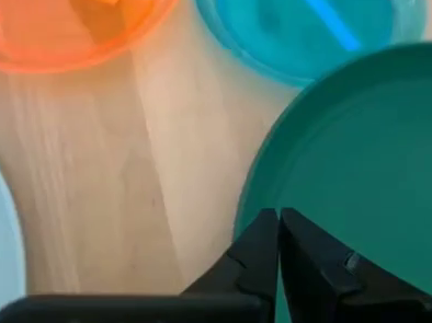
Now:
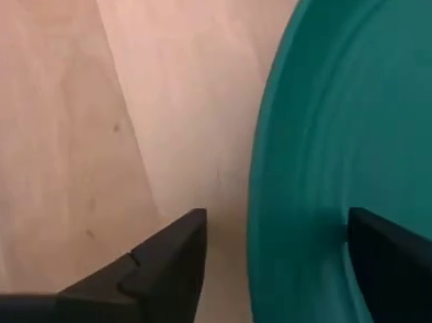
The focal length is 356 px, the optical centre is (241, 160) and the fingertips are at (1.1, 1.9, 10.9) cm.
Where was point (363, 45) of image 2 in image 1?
[305, 161]
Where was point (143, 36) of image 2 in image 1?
[173, 146]
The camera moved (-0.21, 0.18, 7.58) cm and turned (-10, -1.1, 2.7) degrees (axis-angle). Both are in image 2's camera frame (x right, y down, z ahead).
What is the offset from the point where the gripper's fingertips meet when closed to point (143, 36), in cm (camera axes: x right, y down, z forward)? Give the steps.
Match in image 1: (173, 146)
Lens distortion: small
With the camera's turn undone = (173, 146) rotated by (10, 1.1, -2.7) degrees = (177, 86)
Shift in y = 86 - 36 = 50 px
Pixels from centre = 86 - 160 = -74 px
Depth = (focal length · move down - pixels from centre · move ahead) / shift = (356 · 0.18 - (-74) · 7.58) / 50 = (64.08 - (-560.92)) / 50 = 625 / 50 = 12.5 cm
Right of the camera = (x - centre x) · depth / focal length = (143 - 241) · 12.5 / 356 = -3.4 cm
Down from the camera = (y - centre y) · depth / focal length = (36 - 160) · 12.5 / 356 = -4.4 cm
From the fingertips = (right, down, depth) - fingertips = (-3.4, -4.4, 12.5) - (1.1, 1.9, 10.9) = (-4.5, -6.3, 1.6) cm
Between the fingers? no
